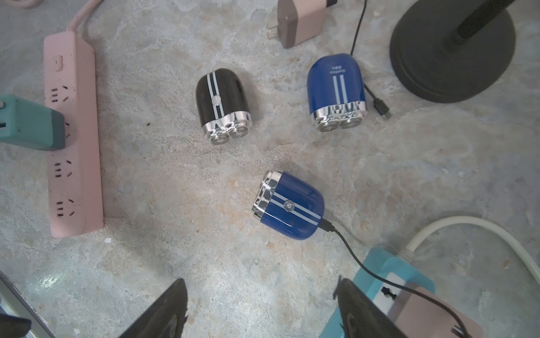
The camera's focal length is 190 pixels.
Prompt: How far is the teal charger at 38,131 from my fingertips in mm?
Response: 272 mm.

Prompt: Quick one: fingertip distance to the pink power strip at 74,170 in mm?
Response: 257 mm.

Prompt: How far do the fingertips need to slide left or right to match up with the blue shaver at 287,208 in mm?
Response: 24 mm to the right.

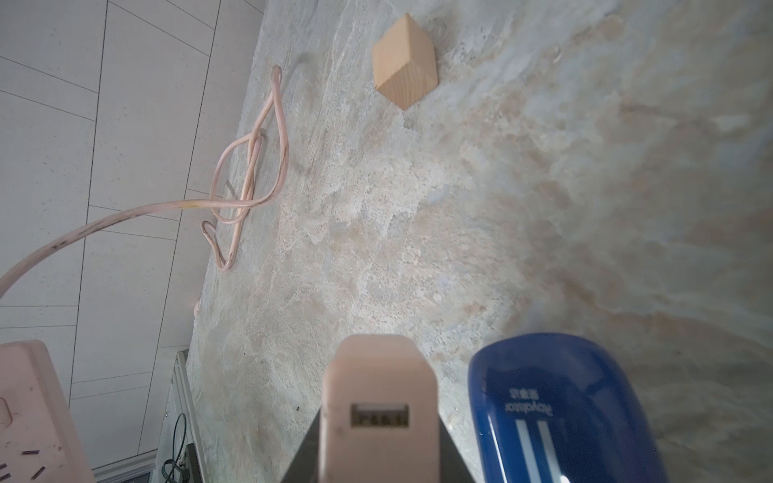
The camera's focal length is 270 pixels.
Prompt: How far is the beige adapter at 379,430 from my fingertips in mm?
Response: 34 mm.

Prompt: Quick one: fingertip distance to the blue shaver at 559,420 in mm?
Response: 60 mm.

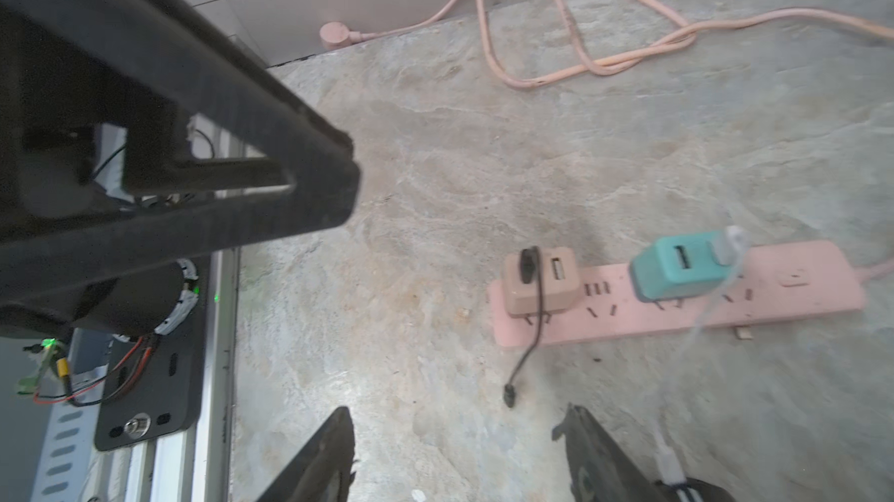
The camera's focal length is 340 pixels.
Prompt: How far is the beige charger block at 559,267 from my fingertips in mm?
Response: 118 mm.

